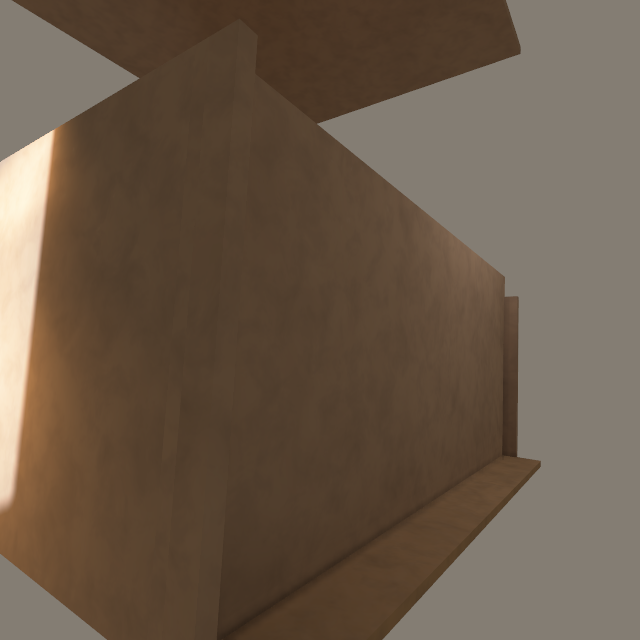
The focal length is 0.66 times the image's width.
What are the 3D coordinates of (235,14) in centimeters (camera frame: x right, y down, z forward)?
(-79.6, -288.0, 402.3)

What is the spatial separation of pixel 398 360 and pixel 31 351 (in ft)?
5.31

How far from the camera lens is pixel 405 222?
228.0 cm

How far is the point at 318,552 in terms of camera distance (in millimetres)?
1602

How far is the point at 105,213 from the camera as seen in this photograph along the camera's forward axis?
1446 mm

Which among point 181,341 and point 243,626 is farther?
point 243,626

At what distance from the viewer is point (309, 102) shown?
210.49 inches

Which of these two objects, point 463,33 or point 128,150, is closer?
point 128,150

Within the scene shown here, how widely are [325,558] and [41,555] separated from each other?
99.5 centimetres

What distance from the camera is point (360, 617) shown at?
4.443ft

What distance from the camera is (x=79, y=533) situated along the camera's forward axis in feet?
4.37

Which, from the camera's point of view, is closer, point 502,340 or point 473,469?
point 473,469

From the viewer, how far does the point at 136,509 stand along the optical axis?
3.855 ft

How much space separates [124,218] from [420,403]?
177.9 centimetres

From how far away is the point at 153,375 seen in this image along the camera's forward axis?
119.4 centimetres

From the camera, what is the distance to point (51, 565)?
141.1 cm

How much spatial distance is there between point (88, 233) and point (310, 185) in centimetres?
80.8

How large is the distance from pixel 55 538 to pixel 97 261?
93.1cm

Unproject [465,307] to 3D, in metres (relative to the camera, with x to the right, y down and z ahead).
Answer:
(1.065, -0.092, 3.125)

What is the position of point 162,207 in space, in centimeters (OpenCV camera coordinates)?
(-46.3, -33.0, 125.4)

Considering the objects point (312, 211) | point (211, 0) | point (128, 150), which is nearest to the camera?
point (128, 150)

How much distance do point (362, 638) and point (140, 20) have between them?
16.969 feet

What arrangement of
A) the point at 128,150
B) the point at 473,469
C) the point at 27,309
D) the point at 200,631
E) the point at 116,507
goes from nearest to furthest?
1. the point at 200,631
2. the point at 116,507
3. the point at 128,150
4. the point at 27,309
5. the point at 473,469
